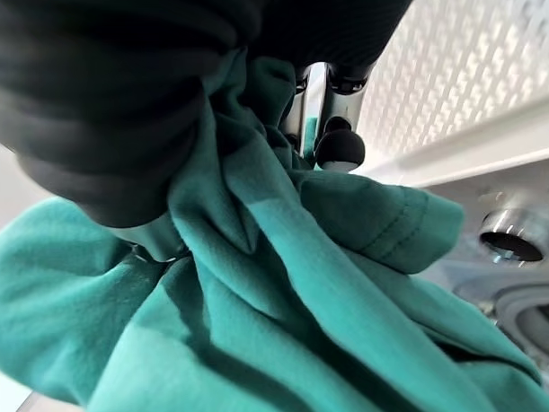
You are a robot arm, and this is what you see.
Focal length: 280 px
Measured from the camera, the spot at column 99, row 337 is 76 mm away.
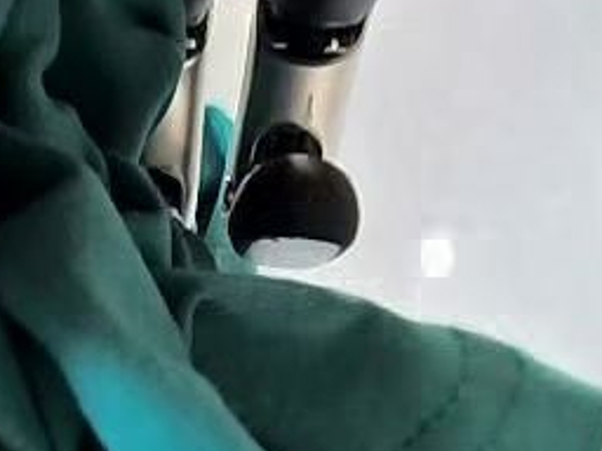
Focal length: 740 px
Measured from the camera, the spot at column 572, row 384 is 93 mm away.
